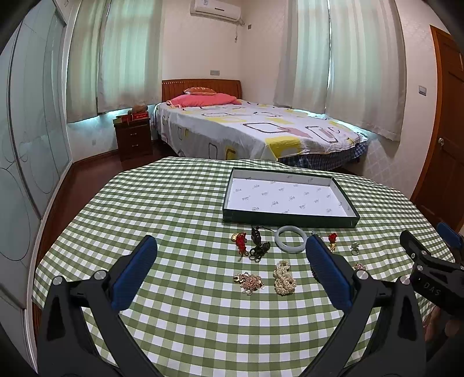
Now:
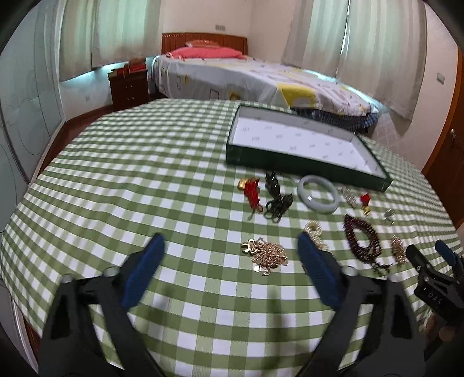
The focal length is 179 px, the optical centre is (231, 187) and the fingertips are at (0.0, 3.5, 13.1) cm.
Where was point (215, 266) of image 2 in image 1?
[217, 290]
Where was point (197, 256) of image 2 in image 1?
[205, 285]
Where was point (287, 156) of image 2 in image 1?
[268, 214]
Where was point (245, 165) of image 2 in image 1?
[237, 222]
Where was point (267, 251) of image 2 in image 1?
[249, 280]
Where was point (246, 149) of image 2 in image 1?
[237, 211]
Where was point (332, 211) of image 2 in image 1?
[301, 251]
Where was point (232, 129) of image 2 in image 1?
[227, 191]
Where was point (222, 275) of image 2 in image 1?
[222, 295]
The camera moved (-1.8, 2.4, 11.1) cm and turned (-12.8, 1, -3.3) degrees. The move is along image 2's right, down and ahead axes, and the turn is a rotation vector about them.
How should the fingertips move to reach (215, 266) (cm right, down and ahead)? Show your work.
Same point in image 1: (217, 290)
Lens distortion: too large to triangulate
Estimated depth ≈ 15.9 cm
Right of the camera ≈ -1.5 cm
Down from the camera ≈ 7.5 cm
Offset = (right, down, depth) − fingertips = (-1.5, 7.5, 15.9) − (0.0, 3.5, 13.1) = (-1.5, 4.0, 2.8) cm
Is that point where the fingertips would close? no
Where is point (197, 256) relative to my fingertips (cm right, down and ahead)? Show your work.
Same point in image 1: (205, 285)
Lens distortion: too large to triangulate
Estimated depth ≈ 16.4 cm
Right of the camera ≈ -3.4 cm
Down from the camera ≈ 6.8 cm
Offset = (right, down, depth) − fingertips = (-3.4, 6.8, 16.4) − (0.0, 3.5, 13.1) = (-3.4, 3.3, 3.3) cm
Is that point where the fingertips would close? no
